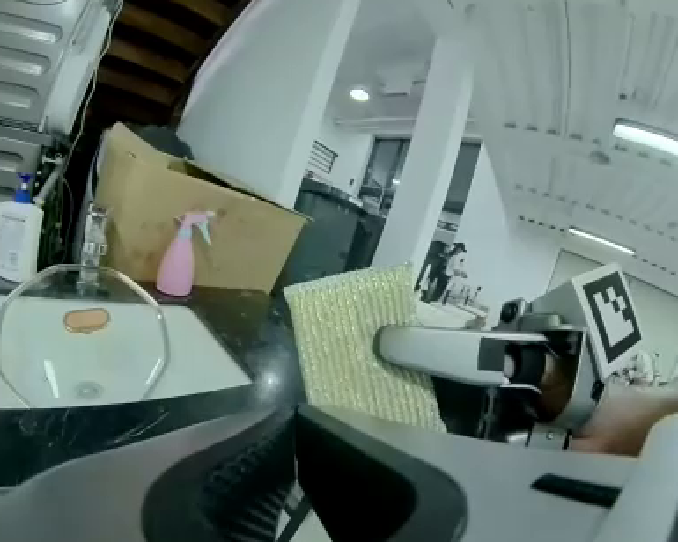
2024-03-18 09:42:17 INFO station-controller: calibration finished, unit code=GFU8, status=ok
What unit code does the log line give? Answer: The unit code in the log line is GFU8.
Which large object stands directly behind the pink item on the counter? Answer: A cardboard box
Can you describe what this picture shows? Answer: A gripper's view of a dark counter with a sink, a pink spray bottle and a cardboard box, while another gripper holds a yellowish ribbed sponge or pad in a white room.
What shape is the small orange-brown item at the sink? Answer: A rounded oval
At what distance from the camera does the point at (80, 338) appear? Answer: About 29.1cm
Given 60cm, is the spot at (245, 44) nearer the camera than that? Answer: No
